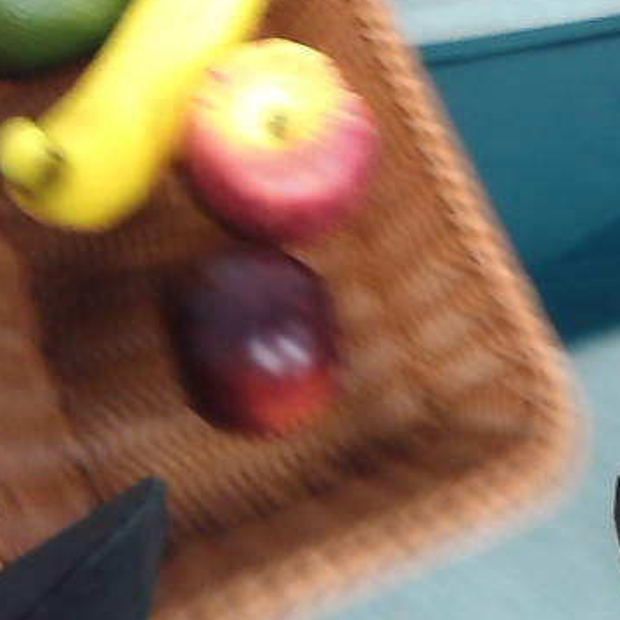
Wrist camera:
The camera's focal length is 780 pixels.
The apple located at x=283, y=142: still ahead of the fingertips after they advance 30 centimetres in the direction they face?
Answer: No
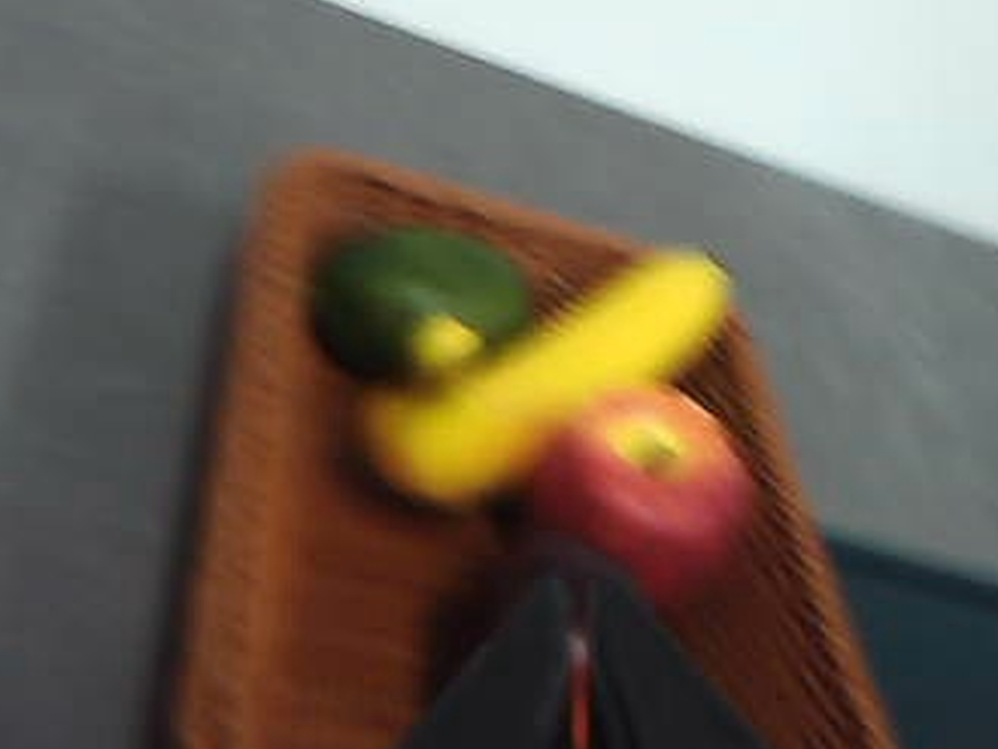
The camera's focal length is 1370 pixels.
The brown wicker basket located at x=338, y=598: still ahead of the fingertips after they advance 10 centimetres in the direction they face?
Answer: Yes
